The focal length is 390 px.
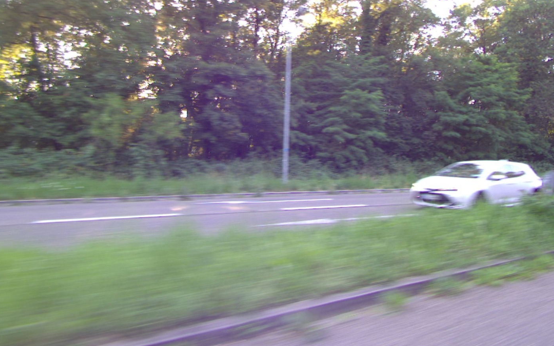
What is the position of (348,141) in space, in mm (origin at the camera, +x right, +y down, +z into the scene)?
(4744, -2029, 26506)

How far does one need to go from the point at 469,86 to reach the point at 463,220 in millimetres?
25351

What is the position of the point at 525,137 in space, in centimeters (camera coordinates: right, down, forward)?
(1856, -261, 3027)

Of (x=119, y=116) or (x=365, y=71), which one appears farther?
(x=365, y=71)

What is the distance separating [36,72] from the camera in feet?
66.6

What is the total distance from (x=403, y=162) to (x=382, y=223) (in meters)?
22.7

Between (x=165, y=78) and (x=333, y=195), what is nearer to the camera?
(x=333, y=195)

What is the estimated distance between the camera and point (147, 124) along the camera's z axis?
17.8m

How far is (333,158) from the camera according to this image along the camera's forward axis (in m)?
24.3

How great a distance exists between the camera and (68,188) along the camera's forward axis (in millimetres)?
11786

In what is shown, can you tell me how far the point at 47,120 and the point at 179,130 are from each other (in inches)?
252

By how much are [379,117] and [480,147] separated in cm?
1346

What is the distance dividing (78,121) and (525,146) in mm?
36022

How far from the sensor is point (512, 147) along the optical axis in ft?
119

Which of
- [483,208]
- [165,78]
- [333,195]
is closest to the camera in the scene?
[483,208]

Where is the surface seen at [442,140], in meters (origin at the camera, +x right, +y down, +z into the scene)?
(12.14, -2.33, 29.39)

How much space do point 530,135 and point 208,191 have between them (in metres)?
33.6

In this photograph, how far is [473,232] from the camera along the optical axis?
20.3 ft

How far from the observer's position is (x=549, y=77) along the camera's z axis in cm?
3701

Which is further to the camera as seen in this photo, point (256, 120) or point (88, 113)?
point (256, 120)

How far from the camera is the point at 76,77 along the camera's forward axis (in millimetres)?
18473

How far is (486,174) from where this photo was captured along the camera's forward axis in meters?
11.7

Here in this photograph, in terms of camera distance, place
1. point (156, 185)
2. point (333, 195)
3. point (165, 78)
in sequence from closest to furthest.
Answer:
point (156, 185), point (333, 195), point (165, 78)
